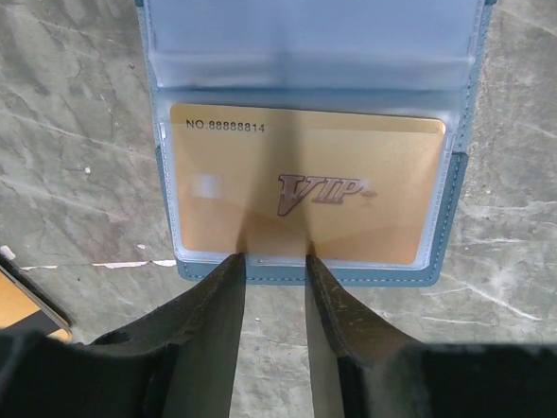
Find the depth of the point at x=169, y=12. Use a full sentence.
The point at x=169, y=12 appears at a camera distance of 117 millimeters.
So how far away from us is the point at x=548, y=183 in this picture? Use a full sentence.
Looking through the camera, the point at x=548, y=183 is about 140 millimeters away.
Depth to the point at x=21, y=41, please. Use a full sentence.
The range from the camera to the point at x=21, y=41 is 134 millimeters.
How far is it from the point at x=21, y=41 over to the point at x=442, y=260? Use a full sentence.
The direct distance between the point at x=21, y=41 and the point at x=442, y=260 works out to 165 millimeters.
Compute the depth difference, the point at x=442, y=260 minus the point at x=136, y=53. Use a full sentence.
From the camera, the point at x=442, y=260 is more distant than the point at x=136, y=53 by 21 millimeters.
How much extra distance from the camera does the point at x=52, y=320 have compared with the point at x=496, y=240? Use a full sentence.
Along the optical axis, the point at x=52, y=320 is offset behind the point at x=496, y=240 by 32 millimeters.
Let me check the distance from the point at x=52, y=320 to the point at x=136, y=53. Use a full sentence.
The segment joining the point at x=52, y=320 and the point at x=136, y=53 has a length of 126 millimeters.
